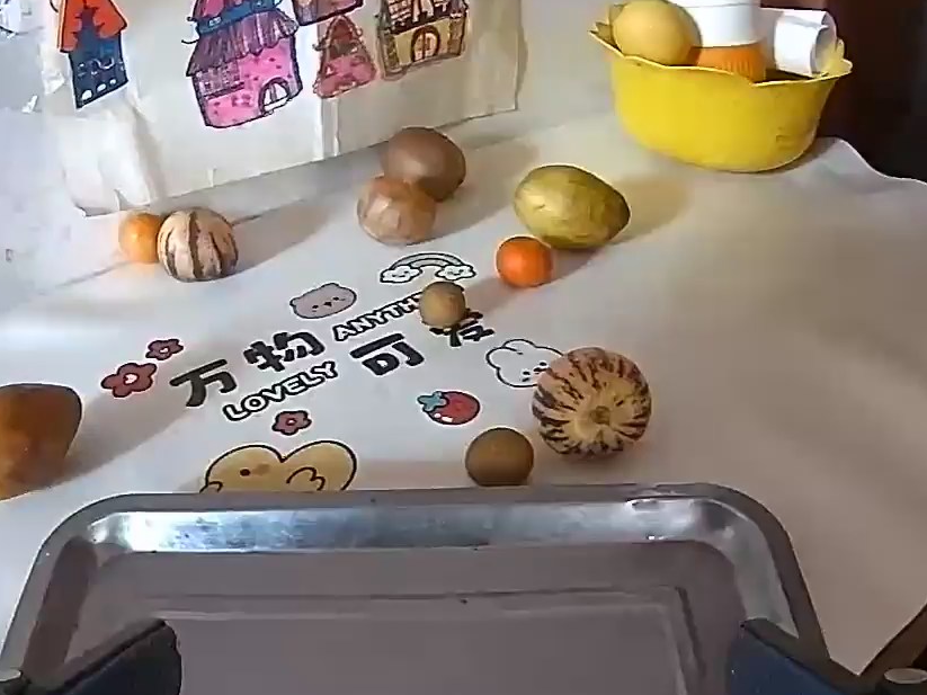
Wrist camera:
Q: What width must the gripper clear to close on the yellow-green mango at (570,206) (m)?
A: Best guess: 0.070 m.
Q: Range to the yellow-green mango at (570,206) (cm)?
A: Roughly 51.1 cm.
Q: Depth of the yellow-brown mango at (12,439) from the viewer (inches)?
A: It's 13.9 in away.
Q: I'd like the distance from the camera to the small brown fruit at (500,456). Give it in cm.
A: Looks like 37.0 cm.
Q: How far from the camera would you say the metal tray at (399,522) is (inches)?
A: 13.4 in or so.
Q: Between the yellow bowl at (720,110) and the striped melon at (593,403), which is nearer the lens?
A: the striped melon
